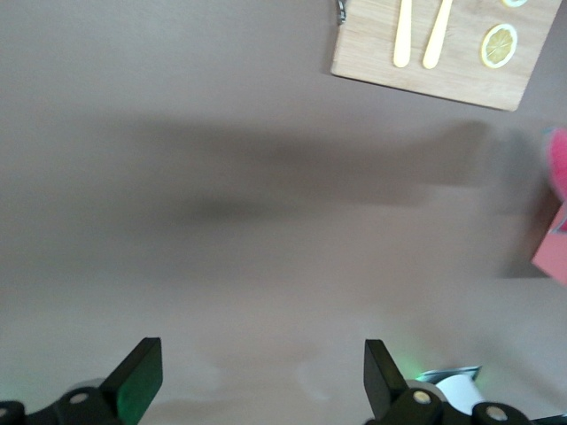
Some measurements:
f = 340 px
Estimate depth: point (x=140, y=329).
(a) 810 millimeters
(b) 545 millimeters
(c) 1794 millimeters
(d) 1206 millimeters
(b)
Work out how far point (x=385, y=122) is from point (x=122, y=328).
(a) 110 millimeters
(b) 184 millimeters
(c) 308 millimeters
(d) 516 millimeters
(d)
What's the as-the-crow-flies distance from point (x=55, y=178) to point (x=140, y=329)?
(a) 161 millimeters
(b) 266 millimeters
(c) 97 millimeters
(b)
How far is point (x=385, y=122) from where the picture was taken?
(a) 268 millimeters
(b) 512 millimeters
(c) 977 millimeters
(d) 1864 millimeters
(b)
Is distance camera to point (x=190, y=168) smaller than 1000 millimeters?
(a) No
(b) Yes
(b)
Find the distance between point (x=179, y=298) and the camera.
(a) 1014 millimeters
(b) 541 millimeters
(b)
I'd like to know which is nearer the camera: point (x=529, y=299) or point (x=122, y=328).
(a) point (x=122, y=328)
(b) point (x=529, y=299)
(a)
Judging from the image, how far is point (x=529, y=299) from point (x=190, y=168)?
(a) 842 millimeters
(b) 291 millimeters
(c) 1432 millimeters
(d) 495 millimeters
(a)
